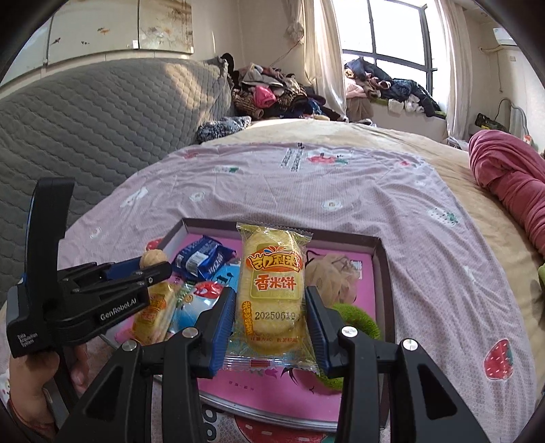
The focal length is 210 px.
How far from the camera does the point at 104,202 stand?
0.454m

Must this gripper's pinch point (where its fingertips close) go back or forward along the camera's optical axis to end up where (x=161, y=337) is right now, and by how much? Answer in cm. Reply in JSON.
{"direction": "forward", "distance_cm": 5.5}

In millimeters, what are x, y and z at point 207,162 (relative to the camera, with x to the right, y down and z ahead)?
(-191, -230, 580)

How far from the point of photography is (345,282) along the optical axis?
186 millimetres

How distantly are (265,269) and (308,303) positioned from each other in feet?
0.102

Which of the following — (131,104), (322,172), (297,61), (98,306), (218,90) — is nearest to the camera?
(98,306)

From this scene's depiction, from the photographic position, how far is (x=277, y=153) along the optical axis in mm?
600

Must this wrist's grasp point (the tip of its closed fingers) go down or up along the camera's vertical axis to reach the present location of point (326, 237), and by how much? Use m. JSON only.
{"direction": "up", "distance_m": 0.037}

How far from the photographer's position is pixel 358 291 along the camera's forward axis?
0.728 ft

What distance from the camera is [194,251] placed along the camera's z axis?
264 millimetres

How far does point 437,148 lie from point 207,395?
1.366 m

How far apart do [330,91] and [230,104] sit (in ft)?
3.700

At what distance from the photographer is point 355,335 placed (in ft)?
0.224

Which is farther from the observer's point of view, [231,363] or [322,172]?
[322,172]

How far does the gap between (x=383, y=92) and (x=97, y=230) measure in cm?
283.1

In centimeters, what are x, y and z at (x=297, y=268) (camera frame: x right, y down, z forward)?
(1.5, 1.8, 12.1)

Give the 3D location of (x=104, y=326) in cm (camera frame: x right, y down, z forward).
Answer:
(-10.4, 5.5, 9.1)

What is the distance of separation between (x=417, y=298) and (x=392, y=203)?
192 millimetres

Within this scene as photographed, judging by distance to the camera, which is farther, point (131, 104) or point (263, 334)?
point (131, 104)

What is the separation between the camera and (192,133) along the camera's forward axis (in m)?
0.970

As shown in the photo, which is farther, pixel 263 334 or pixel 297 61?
pixel 297 61

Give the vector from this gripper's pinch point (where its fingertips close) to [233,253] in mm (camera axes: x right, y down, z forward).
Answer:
(-51, -16, 153)

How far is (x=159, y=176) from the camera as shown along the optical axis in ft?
1.804

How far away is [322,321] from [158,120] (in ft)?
3.386

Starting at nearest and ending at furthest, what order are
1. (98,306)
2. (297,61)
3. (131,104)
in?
(98,306) → (131,104) → (297,61)

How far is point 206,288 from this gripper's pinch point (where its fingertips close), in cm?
8.2

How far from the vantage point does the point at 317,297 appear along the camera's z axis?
3.93 inches
